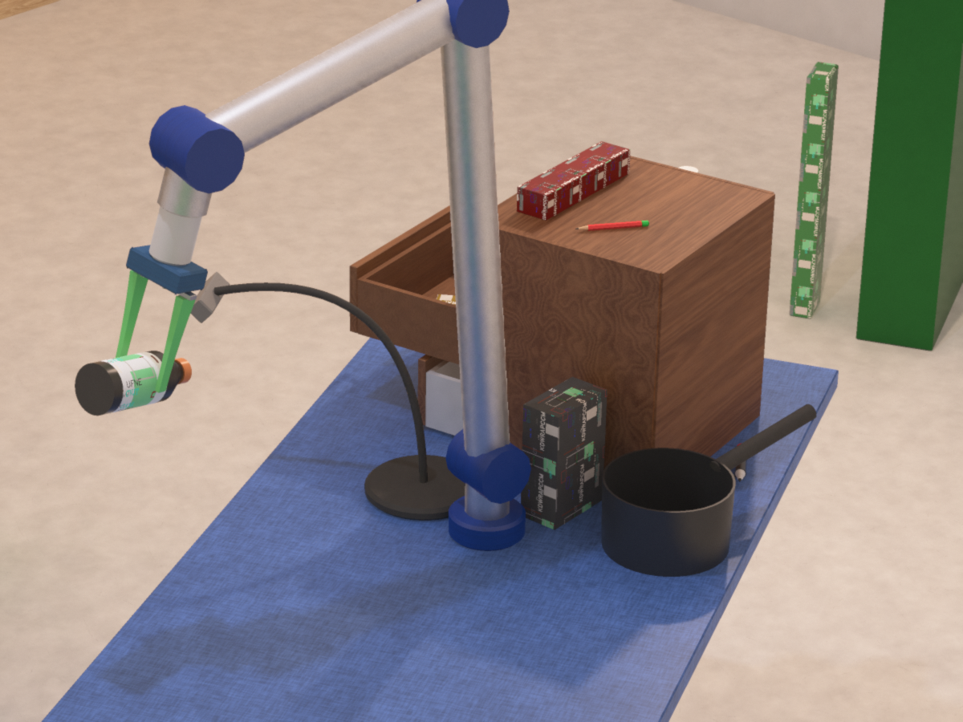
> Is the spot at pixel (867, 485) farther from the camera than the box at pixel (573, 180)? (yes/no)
Yes
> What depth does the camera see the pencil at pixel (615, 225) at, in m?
The depth of the pencil at pixel (615, 225) is 3.75 meters.
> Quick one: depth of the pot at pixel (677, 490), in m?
Relative to the camera, the pot at pixel (677, 490) sits at a depth of 3.75 meters.
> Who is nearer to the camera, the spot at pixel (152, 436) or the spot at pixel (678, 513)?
Between the spot at pixel (152, 436) and the spot at pixel (678, 513), the one more in the foreground is the spot at pixel (678, 513).
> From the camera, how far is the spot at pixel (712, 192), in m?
Seen from the camera, the spot at pixel (712, 192) lies at a depth of 3.86 meters.
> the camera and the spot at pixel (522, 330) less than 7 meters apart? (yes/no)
Yes
